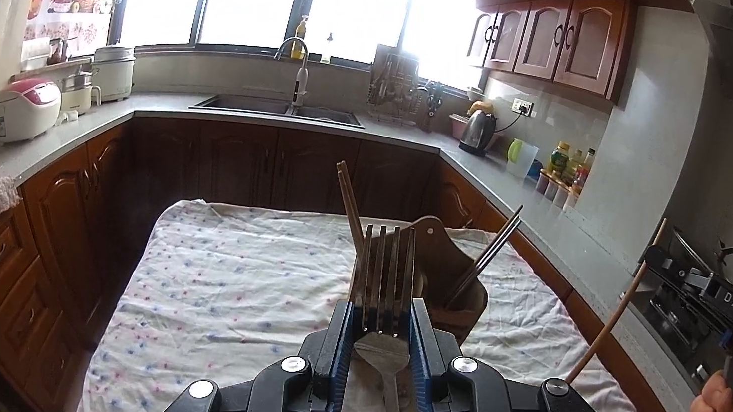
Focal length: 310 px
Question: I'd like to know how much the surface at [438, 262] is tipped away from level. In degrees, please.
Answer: 76

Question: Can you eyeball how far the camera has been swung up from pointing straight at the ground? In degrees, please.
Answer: 64

